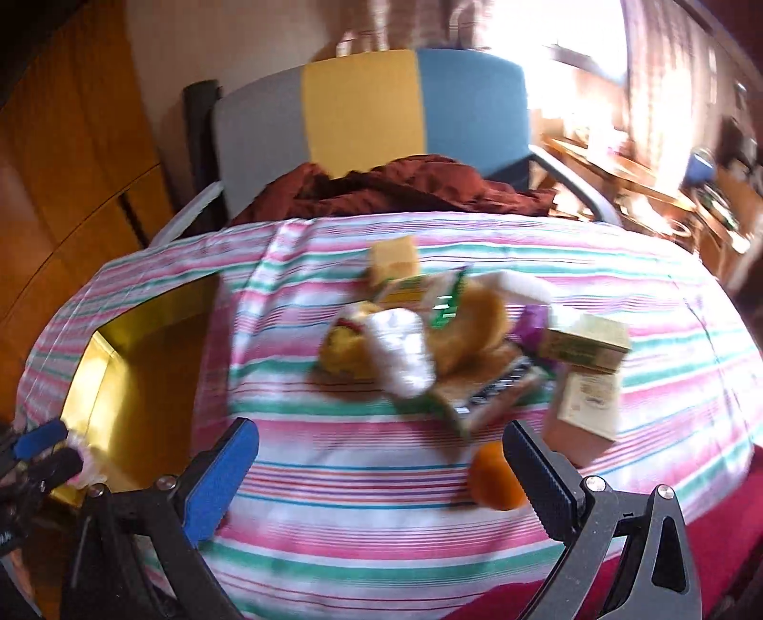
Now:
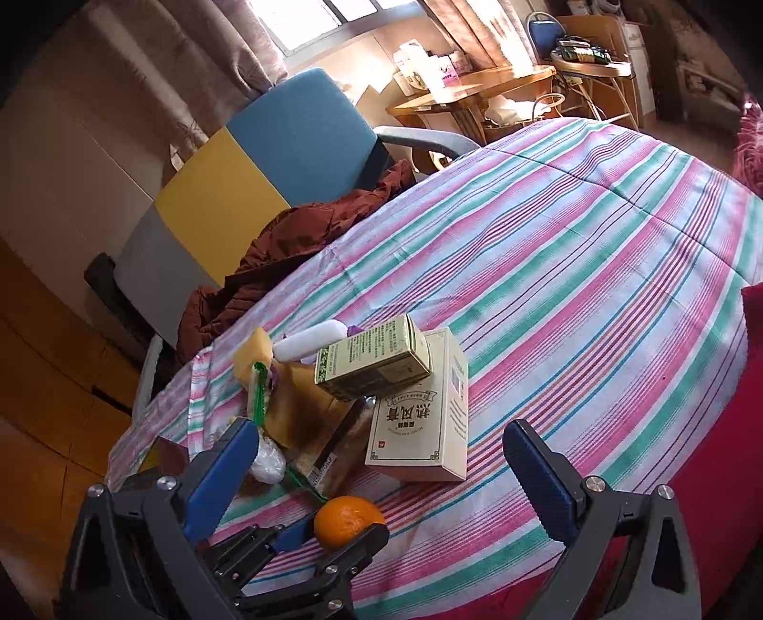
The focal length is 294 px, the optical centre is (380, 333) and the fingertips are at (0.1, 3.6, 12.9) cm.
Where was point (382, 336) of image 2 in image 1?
[609, 326]
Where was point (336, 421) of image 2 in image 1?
[502, 368]
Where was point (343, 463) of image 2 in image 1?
[493, 409]
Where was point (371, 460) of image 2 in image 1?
[567, 417]
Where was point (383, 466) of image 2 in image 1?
[575, 426]
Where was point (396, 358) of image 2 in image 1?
[619, 348]
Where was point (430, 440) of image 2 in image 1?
[611, 420]
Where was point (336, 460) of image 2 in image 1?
[492, 403]
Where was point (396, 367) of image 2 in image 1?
[609, 355]
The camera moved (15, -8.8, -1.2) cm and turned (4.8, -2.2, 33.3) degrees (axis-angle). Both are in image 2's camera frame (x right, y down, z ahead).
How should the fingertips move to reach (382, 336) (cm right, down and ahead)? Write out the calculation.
In image 1: (609, 326)
Lens distortion: too large to triangulate
Estimated depth ≈ 17.9 cm
Right of the camera = (x - centre x) · depth / focal length = (382 - 380) · 17.9 / 294 = 0.1 cm
Down from the camera = (y - centre y) · depth / focal length = (336 - 333) · 17.9 / 294 = 0.2 cm
From the fingertips = (right, down, depth) - fingertips = (0.1, 0.2, 17.9) - (0.1, 3.6, 12.9) = (0.0, -3.4, 5.0) cm
Between the fingers? no
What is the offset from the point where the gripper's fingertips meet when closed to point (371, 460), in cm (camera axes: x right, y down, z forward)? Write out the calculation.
In image 1: (567, 417)
Lens distortion: too large to triangulate
Estimated depth ≈ 16.7 cm
Right of the camera ≈ -0.5 cm
Down from the camera ≈ 7.7 cm
From the fingertips = (right, down, depth) - fingertips = (-0.5, 7.7, 16.7) - (0.1, 3.6, 12.9) = (-0.6, 4.1, 3.8) cm
Between the fingers? no
